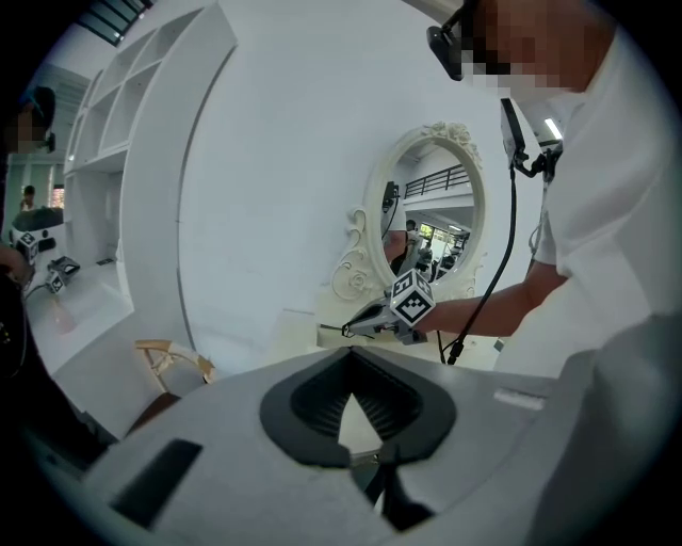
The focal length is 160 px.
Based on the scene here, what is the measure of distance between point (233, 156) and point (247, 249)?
13.81 inches

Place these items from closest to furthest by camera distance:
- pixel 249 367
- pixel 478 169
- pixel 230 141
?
pixel 230 141
pixel 478 169
pixel 249 367

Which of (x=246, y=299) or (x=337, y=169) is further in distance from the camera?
(x=246, y=299)

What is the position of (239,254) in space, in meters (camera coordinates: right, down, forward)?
(-0.402, -0.067, 0.542)

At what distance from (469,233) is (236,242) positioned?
0.99 meters

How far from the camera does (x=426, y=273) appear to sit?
0.63 meters

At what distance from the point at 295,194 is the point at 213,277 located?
478 mm

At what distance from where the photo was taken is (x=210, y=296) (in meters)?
0.58

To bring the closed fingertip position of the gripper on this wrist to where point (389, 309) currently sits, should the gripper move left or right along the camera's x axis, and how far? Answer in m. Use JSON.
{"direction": "right", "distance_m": 0.087}

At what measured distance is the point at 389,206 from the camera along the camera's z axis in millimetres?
528

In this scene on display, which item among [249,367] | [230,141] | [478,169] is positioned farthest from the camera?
[249,367]

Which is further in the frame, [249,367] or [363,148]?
[249,367]

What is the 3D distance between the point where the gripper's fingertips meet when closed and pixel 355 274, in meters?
0.43

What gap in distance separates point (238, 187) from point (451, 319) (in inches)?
29.10

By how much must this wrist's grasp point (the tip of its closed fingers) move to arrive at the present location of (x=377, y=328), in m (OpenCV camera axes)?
(0.063, 0.072, 0.228)

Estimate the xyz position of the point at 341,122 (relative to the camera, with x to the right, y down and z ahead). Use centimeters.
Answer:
(-1.4, -52.5, 44.1)

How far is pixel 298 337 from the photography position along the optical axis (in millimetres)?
482

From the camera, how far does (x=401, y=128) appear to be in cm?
45.8

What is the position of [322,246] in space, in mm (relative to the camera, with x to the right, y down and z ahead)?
(-82, -90, 564)

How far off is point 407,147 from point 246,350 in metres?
1.09

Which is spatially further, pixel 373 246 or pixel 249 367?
pixel 249 367

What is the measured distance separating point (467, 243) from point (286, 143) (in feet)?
2.79

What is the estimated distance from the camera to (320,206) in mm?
525

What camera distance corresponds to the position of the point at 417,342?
33.9cm

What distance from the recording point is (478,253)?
2.031 ft

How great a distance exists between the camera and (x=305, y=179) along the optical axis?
494 millimetres

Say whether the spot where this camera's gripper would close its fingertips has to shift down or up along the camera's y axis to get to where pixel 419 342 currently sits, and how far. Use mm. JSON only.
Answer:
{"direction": "down", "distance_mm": 112}
